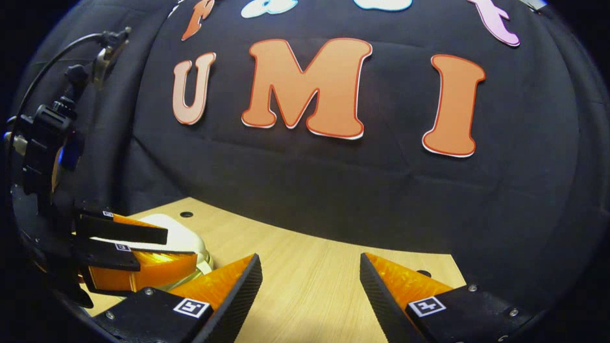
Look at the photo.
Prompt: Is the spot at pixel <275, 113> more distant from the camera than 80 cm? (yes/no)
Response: no

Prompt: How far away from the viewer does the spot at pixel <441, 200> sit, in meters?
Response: 0.48 m

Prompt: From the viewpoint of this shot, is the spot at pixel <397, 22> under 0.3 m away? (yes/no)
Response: no

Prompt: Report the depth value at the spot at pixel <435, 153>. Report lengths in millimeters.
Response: 455 mm

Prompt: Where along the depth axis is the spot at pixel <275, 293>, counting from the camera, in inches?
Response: 16 in

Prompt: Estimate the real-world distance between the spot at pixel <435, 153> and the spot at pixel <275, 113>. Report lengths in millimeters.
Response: 451 mm

